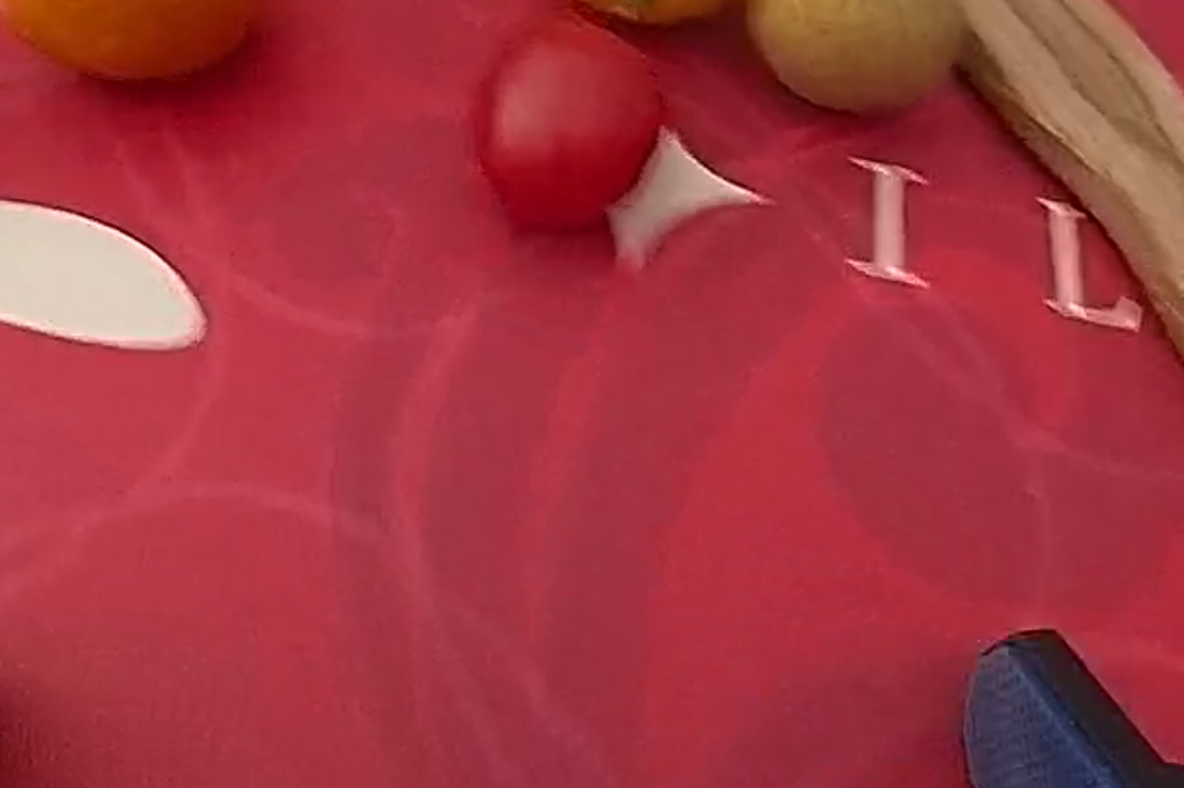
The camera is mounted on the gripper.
If you covered the half of the photo that doesn't show the yellowish round fruit at 853,6, which half would stay visible, left or right? Right
On the horizontal interval spanning the centers of the yellowish round fruit at 853,6 and the red tomato at 570,104, which end, left or right, is the yellowish round fruit at 853,6 at? Right
